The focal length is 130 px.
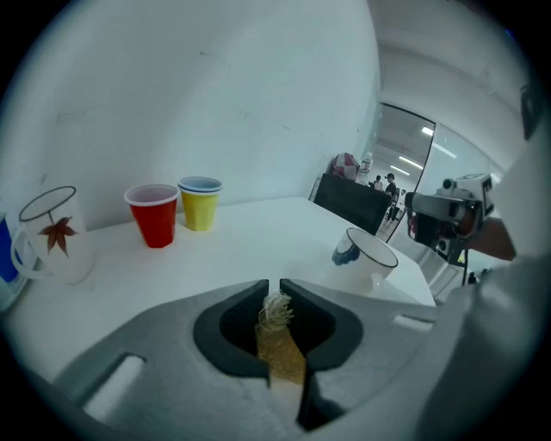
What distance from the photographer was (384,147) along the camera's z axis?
1871mm

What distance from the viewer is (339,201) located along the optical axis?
657 millimetres

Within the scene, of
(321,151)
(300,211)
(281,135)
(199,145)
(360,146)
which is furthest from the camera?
(360,146)

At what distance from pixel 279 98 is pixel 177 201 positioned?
35.8cm

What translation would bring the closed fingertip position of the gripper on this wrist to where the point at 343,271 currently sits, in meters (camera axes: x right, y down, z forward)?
(0.073, 0.009, 0.027)

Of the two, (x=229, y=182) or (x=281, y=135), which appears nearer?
(x=229, y=182)

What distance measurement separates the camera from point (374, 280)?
115 millimetres

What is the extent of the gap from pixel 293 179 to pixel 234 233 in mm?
379

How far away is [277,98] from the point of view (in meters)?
0.271

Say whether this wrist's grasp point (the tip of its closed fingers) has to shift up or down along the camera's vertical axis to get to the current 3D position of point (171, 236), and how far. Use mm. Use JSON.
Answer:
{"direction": "up", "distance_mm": 27}

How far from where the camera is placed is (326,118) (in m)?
0.480

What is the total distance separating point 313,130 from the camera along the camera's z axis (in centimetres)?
46.1

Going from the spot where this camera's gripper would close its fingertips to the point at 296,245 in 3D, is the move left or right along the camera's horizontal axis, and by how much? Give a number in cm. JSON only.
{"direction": "right", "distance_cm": 3.6}

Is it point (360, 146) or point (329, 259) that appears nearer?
point (329, 259)

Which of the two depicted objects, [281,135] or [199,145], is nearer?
[199,145]

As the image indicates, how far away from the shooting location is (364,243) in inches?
6.24

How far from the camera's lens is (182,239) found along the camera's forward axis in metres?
0.182

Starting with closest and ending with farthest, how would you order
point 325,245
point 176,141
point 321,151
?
point 176,141 < point 325,245 < point 321,151

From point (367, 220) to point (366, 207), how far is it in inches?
2.75

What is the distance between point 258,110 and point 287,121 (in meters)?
0.118

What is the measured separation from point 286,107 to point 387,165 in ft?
9.142

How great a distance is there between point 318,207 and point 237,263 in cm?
47.1

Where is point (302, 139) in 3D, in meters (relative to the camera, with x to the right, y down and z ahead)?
(0.102, -0.299, 0.436)

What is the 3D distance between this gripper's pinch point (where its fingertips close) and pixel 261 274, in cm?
7.6

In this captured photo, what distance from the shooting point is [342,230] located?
1.305 ft

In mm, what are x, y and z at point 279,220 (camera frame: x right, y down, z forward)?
(11, 5, 341)

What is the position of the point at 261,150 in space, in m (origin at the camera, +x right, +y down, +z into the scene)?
(-0.039, -0.189, 0.332)
